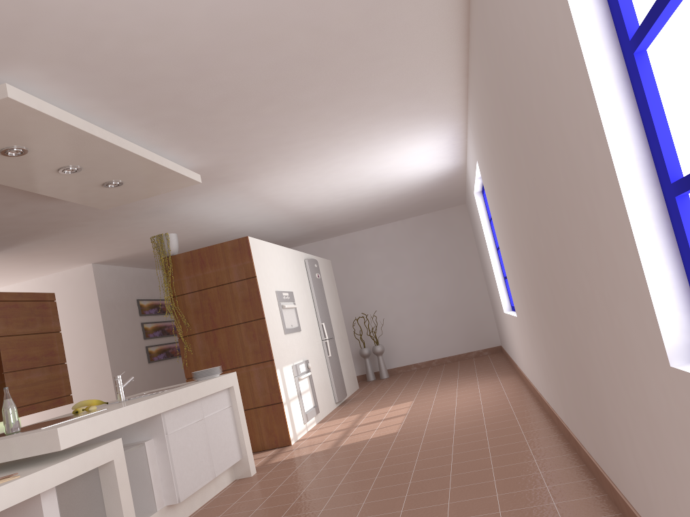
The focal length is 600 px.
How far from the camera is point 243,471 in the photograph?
15.2 feet

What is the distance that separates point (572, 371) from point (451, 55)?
7.07 ft

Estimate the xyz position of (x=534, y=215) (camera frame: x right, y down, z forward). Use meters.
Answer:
(0.88, -0.20, 2.81)

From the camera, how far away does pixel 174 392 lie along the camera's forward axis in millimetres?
3775

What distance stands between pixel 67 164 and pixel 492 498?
3203mm

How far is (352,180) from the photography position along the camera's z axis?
666 centimetres

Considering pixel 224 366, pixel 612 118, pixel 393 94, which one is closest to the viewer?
pixel 612 118

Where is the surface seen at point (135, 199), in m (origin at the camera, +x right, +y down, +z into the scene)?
(-1.74, -0.49, 5.01)

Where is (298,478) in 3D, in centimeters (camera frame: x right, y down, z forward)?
(-32, 153, 420)

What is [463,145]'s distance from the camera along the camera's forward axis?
245 inches

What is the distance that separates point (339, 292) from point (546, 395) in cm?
620

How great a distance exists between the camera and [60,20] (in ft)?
8.51

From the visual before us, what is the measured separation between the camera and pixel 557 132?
191cm

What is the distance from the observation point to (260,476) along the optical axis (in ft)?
14.9

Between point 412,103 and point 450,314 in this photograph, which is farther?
point 450,314

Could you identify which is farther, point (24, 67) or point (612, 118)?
point (24, 67)

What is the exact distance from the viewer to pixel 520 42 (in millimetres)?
2150

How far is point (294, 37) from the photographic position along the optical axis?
10.5 feet

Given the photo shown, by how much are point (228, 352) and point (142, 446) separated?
7.25ft

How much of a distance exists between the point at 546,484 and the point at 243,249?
365 centimetres

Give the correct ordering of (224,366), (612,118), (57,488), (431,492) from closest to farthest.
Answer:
(612,118) → (57,488) → (431,492) → (224,366)

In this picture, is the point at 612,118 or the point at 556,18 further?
the point at 556,18

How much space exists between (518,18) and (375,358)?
848 cm
